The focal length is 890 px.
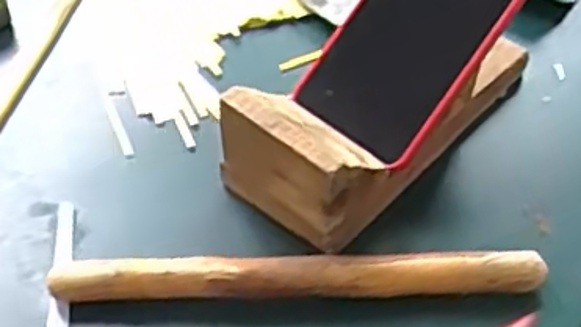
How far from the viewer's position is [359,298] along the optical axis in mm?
450

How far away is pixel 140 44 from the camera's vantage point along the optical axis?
57.8 centimetres

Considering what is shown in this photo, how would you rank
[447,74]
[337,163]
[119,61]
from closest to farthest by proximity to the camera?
[337,163] < [447,74] < [119,61]

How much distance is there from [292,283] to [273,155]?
66 mm

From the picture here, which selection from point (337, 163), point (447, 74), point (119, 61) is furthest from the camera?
point (119, 61)

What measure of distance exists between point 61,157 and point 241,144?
0.113 m

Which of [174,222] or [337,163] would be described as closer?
[337,163]

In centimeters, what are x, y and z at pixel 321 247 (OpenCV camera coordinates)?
(1.6, 4.4, 46.6)

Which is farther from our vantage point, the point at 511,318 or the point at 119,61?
the point at 119,61

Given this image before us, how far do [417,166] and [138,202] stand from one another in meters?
0.160

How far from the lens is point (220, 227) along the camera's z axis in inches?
19.90

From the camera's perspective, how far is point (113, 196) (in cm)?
50.0

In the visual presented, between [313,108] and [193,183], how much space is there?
0.268 feet

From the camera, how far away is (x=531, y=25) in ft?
2.008

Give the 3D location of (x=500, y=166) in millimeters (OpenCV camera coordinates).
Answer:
(123, 2, 517)

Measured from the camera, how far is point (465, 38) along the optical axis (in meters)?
0.482

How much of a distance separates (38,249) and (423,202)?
21.2 centimetres

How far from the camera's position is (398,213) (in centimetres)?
49.4

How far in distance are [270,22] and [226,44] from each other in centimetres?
3.7

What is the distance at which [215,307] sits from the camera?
445 millimetres

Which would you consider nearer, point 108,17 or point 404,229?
point 404,229

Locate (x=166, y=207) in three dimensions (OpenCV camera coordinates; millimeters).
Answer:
(-70, 25, 505)

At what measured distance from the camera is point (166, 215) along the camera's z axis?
50.4 centimetres
